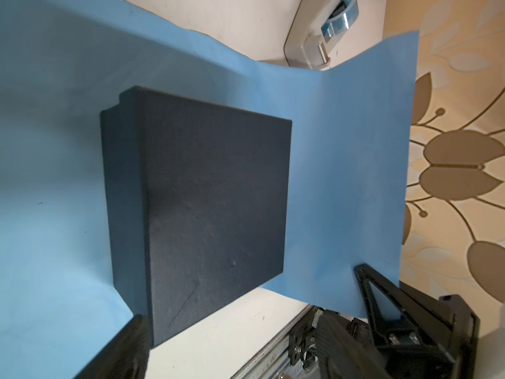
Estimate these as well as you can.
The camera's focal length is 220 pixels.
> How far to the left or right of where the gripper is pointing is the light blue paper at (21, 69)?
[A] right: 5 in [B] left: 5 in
[B]
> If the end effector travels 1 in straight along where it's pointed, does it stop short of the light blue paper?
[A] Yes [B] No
[A]
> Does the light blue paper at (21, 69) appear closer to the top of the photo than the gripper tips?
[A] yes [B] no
[A]
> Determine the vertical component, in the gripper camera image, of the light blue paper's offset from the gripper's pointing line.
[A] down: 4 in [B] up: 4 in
[B]
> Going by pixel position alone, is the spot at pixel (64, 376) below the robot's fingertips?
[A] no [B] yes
[B]
